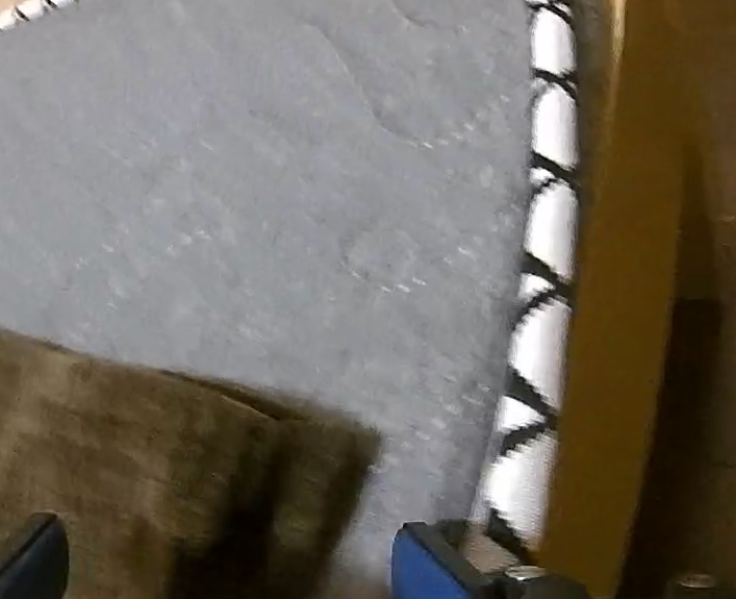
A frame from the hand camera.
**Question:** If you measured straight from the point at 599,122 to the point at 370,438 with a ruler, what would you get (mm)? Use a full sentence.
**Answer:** Taking depth into account, the point at 599,122 and the point at 370,438 are 114 millimeters apart.

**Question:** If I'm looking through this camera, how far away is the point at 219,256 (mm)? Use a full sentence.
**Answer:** The range from the camera to the point at 219,256 is 243 millimeters.

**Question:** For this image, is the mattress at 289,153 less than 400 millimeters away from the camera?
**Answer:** yes

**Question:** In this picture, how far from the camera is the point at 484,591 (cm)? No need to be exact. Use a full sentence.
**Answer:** The distance from the camera to the point at 484,591 is 9 centimeters.

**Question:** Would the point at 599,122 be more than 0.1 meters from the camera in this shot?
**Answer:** yes

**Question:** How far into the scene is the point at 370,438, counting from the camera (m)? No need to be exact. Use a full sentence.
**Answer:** From the viewpoint of this photo, the point at 370,438 is 0.18 meters away.

